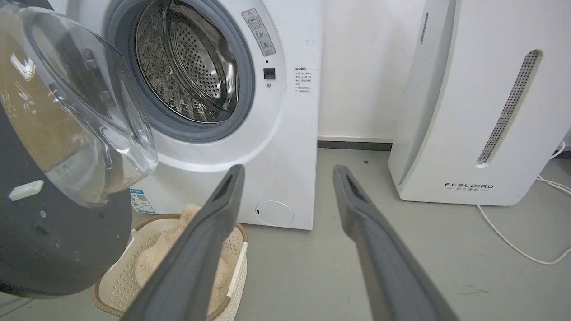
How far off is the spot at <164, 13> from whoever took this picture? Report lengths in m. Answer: About 0.613 m.
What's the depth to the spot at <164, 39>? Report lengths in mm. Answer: About 643 mm.
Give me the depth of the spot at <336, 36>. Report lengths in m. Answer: About 0.784 m.
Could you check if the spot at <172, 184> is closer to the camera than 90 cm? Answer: Yes.
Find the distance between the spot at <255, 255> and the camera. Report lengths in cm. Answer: About 63.0 cm.
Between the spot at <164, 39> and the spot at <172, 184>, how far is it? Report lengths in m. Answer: About 0.434 m.
